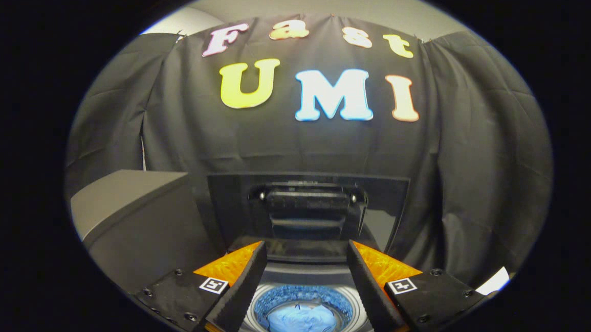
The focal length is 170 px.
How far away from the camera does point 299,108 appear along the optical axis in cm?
73.7

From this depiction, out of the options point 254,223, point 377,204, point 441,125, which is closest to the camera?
point 377,204

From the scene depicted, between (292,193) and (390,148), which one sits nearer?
(292,193)

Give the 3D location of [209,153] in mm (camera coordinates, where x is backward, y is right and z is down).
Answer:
(-789, -447, -79)

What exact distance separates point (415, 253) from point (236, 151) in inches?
49.29

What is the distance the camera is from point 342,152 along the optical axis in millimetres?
740

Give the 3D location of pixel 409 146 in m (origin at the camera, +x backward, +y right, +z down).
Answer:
(-0.685, 0.557, -0.126)

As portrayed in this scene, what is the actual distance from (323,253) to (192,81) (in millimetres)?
1063

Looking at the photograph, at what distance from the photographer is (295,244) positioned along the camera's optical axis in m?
0.301

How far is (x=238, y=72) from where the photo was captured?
71.9 cm

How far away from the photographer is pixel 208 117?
0.754 m

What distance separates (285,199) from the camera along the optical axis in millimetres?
267

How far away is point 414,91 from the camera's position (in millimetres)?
625

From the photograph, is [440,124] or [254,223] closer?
[254,223]

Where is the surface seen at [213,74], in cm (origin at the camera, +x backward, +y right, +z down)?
(-70.6, -46.7, -59.0)

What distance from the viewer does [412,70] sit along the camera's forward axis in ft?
1.982

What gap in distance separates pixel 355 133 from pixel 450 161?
1.652 feet

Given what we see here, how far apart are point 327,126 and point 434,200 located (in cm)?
71.8

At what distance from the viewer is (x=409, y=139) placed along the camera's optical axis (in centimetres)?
67.8

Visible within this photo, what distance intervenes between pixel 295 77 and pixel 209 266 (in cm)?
85.1

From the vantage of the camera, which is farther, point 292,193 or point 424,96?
point 424,96

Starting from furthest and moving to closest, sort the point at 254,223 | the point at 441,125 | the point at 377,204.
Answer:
the point at 441,125 > the point at 254,223 > the point at 377,204

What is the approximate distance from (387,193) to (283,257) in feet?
0.851
